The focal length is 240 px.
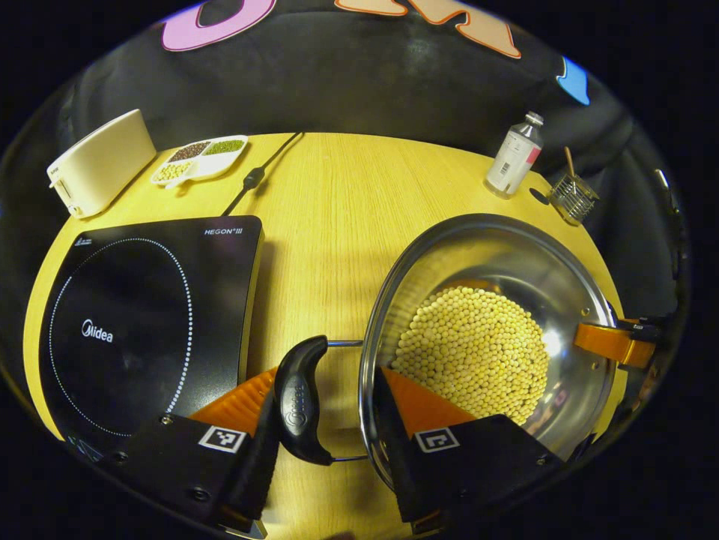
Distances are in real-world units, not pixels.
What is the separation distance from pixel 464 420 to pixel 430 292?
12.7 cm

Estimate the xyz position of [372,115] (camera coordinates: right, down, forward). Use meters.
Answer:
(0.034, -0.322, 0.357)

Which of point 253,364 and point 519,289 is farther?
point 519,289

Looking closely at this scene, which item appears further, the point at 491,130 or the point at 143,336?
the point at 491,130

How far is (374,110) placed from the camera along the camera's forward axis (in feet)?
1.137

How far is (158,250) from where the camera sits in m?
0.144

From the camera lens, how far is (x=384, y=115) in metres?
0.357

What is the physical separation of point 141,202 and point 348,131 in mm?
391

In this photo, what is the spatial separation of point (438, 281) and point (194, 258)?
19.3 cm

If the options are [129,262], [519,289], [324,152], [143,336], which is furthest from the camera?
[324,152]

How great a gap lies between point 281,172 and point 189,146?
0.238m

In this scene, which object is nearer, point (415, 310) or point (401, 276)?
point (401, 276)

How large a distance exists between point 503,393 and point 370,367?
0.150 m

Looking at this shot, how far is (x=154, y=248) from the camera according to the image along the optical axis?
14.4 cm

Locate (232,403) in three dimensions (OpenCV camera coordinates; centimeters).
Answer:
(-5.7, 7.1, 8.4)

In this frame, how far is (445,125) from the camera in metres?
0.370

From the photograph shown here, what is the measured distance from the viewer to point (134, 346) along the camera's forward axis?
10.1 cm

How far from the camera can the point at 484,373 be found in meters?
0.166

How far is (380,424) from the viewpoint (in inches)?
3.44

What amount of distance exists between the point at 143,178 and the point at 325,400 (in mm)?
489

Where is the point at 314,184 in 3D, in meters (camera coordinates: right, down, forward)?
(-0.055, -0.122, 0.280)

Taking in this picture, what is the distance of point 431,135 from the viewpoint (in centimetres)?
39.6

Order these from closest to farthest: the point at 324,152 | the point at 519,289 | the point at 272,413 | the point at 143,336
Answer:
the point at 272,413 → the point at 143,336 → the point at 519,289 → the point at 324,152
